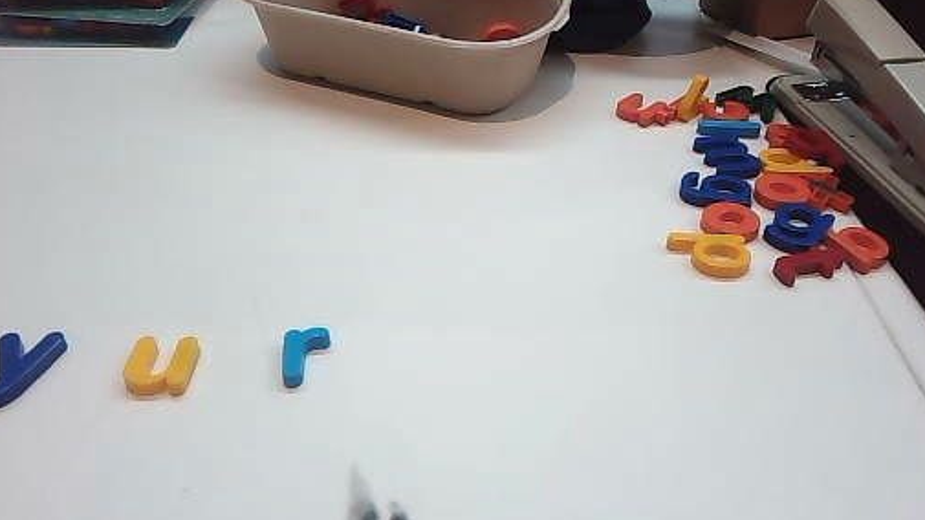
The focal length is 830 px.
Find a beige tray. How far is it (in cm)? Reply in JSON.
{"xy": [413, 44], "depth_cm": 42.8}
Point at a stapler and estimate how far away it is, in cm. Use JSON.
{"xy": [914, 119], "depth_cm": 37.4}
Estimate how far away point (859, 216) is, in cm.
38.1
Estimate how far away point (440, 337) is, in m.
0.31
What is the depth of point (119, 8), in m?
0.54
